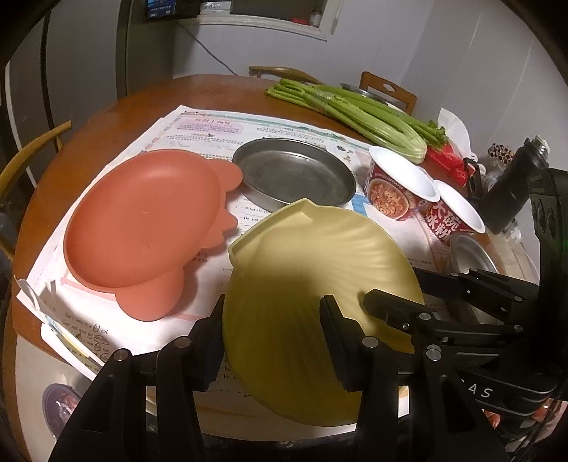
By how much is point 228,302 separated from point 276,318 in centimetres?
3.2

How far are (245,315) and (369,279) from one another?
0.10 metres

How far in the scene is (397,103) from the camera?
1.06 m

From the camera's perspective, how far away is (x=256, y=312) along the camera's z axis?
11.6cm

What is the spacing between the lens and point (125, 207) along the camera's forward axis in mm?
164

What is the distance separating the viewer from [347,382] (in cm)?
6.7

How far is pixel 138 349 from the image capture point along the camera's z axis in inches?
4.29

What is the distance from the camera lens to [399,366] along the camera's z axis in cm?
6.5

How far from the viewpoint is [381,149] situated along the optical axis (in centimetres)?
25.3

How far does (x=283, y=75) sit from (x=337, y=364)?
1.47m

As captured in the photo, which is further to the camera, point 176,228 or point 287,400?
point 176,228

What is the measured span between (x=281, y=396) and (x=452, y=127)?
27.77 inches

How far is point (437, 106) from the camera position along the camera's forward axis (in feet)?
2.76

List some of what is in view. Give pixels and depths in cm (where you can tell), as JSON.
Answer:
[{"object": "round metal plate", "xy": [295, 174], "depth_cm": 25.3}, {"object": "yellow shell-shaped plate", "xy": [312, 284], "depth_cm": 14.4}, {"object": "dark bottle", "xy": [515, 181]}, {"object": "red crab-shaped plate", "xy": [142, 220], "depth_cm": 16.3}]

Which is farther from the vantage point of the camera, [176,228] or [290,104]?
[290,104]

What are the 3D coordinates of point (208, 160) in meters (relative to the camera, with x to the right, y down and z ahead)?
(-0.068, -0.079, 0.191)

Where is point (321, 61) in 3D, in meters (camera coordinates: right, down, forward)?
(0.258, -1.153, 1.017)

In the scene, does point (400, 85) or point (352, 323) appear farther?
point (400, 85)
